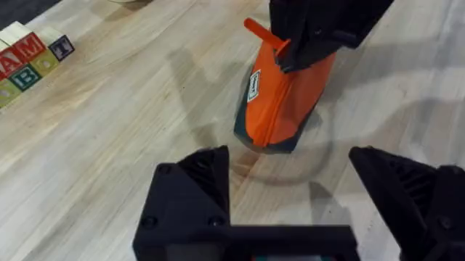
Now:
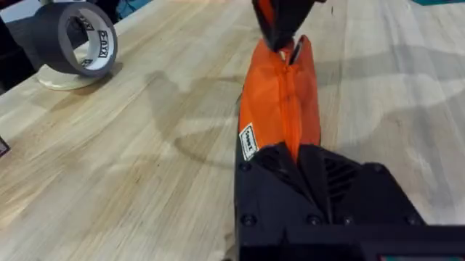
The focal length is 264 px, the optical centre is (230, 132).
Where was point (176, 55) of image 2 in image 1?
out of view
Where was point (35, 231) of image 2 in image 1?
[93, 117]
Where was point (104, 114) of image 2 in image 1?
[147, 33]
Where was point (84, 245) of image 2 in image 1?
[124, 134]
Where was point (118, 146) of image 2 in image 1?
[155, 64]
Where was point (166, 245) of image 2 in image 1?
[179, 148]
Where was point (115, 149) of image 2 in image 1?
[153, 67]
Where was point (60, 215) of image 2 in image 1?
[109, 110]
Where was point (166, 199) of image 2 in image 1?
[184, 115]
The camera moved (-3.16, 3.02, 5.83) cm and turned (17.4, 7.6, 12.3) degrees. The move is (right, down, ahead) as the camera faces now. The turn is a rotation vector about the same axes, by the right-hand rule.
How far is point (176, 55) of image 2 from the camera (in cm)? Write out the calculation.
In image 1: out of view, so can't triangulate
Estimated depth ~ 45.7 cm
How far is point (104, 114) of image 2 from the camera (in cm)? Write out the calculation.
In image 1: (147, 33)
Lens distortion: small
With the camera's turn undone = (147, 33) rotated by (-17.4, -7.6, -12.3) degrees = (101, 137)
Parallax in y = 137 - 114 = 23 px
Pixels from centre = 137 - 132 = 5 px
Depth = (focal length * move down - pixels from centre * move ahead) / parallax = (264 * 3.02 - 5 * 5.83) / 23 = (797.28 - 29.15) / 23 = 768.13 / 23 = 33.4 cm
